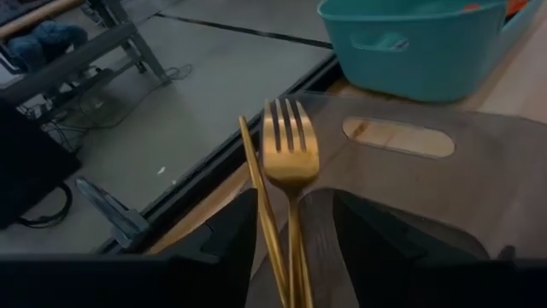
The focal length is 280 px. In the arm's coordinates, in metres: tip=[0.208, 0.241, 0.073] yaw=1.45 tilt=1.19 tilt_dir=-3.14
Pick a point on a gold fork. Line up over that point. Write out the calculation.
Gold fork: at (291, 163)
Where the gripper would land: (333, 285)
Gap right in the picture ~ -0.003 m
Gap up in the picture ~ 0.022 m
Picture right, in the arm's axes = (cos(yaw), sin(yaw)) = (cos(1.45), sin(1.45)) = (0.121, 0.993)
Picture up, in the arm's axes = (-sin(yaw), cos(yaw)) = (-0.993, 0.121)
Move = gap right * picture right + gap up * picture up = -0.003 * (0.121, 0.993) + 0.022 * (-0.993, 0.121) = (-0.022, 0.000) m
Target = tip + move = (0.208, 0.241) + (-0.022, 0.000) = (0.186, 0.241) m
Distance to move = sqrt((-0.022)**2 + 0.000**2) = 0.022 m
Lined up before the move (within 0.02 m)? 0.022 >= 0.02, so no
